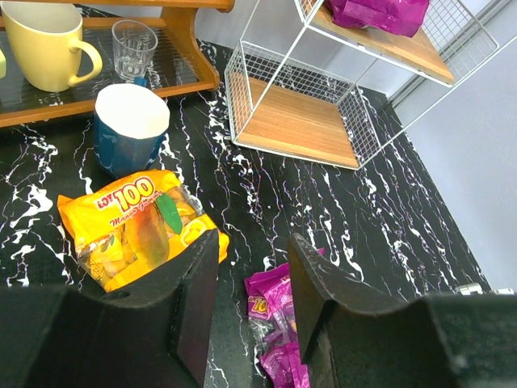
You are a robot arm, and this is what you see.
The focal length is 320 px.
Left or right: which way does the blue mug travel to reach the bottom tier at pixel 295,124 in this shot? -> Right.
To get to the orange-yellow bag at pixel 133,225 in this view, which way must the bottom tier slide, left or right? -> Left.
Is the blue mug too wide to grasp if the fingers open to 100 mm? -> No.
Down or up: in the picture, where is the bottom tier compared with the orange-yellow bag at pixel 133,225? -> Up.
